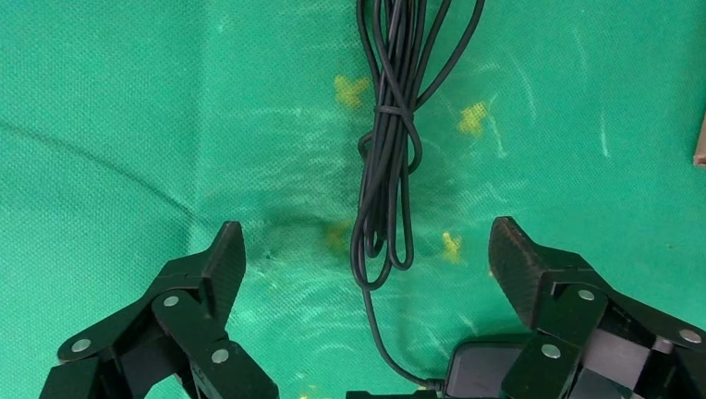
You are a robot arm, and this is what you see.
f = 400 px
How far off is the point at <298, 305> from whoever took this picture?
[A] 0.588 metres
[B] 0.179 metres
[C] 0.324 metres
B
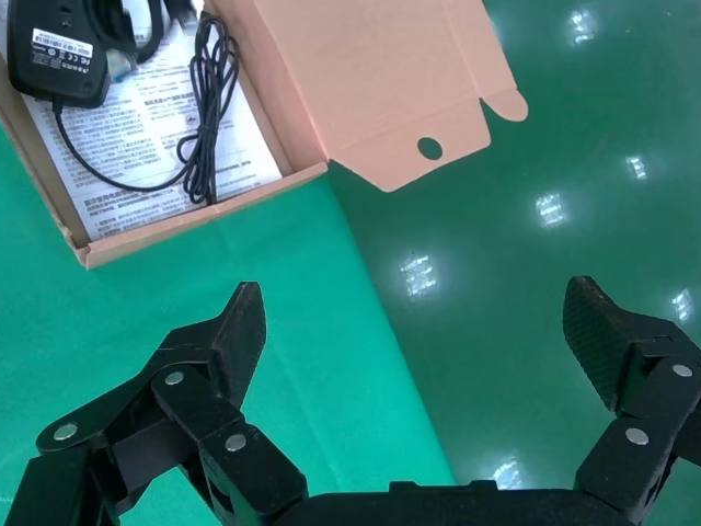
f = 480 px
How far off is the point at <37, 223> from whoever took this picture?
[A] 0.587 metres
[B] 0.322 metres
B
